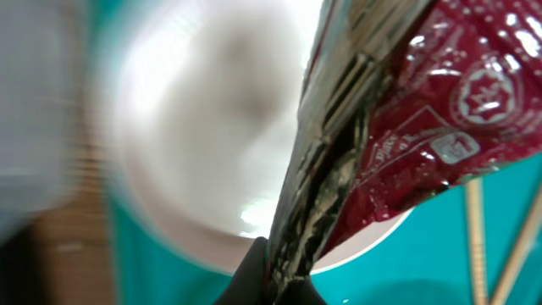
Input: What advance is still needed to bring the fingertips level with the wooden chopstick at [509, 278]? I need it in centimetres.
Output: 8.0
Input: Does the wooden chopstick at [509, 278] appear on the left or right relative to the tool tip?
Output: right
